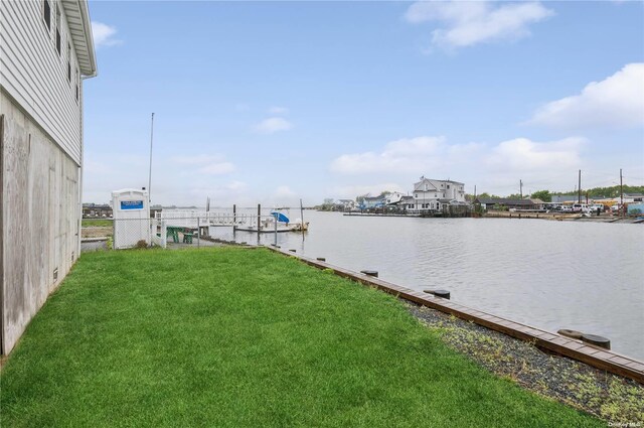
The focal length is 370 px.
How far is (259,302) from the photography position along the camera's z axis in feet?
20.5

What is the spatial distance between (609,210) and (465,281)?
285 feet

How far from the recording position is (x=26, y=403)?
2.99 m

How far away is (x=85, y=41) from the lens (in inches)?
393

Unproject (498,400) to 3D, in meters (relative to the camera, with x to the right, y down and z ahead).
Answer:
(1.52, 1.60, 3.19)

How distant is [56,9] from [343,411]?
933 cm

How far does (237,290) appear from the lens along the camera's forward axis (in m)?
7.15

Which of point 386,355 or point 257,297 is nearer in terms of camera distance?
point 386,355

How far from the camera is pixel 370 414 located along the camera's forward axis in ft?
9.67

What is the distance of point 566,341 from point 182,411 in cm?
438

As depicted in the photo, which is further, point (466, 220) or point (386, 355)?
point (466, 220)

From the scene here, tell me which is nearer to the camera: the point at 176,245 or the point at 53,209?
the point at 53,209

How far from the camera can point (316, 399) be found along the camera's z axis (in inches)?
125

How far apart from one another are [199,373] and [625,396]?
3.96m

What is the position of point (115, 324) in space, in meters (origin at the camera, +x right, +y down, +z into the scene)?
(-2.82, 1.51, 5.03)

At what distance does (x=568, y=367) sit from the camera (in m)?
4.01

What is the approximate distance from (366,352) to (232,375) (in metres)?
1.50

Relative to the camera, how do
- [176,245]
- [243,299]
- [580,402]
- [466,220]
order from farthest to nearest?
1. [466,220]
2. [176,245]
3. [243,299]
4. [580,402]

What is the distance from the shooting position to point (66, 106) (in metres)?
8.79

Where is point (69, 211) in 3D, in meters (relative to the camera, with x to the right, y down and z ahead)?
(-6.46, -0.05, 9.48)

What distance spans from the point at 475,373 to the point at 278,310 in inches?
120

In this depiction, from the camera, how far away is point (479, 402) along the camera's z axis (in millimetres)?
3156

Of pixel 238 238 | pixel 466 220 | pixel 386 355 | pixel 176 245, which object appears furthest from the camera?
pixel 466 220
